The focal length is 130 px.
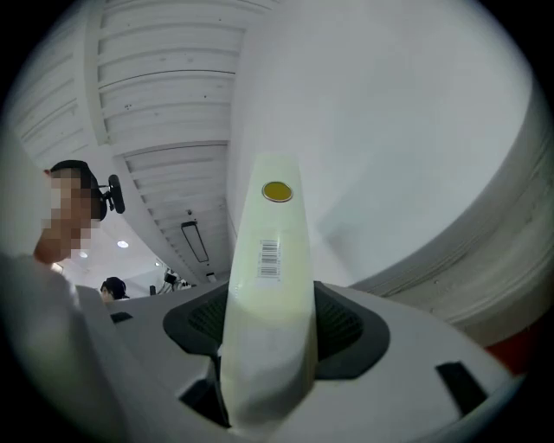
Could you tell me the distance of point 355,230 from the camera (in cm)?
28.2

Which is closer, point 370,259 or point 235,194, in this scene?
point 370,259

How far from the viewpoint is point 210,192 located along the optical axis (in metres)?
1.823

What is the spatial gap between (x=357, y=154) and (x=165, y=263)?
3.334 metres

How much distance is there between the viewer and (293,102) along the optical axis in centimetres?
35.2

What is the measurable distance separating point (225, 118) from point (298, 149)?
1273 mm

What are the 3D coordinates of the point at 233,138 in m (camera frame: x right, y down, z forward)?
(-0.419, -0.787, 1.074)

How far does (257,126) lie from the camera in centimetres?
61.2

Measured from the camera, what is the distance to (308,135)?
342mm

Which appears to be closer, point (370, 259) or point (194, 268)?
point (370, 259)

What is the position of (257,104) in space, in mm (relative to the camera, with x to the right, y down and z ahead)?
(-109, -628, 558)

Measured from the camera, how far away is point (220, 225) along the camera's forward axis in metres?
2.455

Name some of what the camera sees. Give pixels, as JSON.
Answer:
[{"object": "board", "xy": [268, 259]}]

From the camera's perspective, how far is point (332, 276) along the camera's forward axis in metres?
0.365

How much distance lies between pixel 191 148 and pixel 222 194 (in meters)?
0.834

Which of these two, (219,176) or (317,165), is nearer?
(317,165)

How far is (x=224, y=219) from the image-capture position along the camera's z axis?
2395mm

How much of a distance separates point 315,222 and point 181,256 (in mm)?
3438
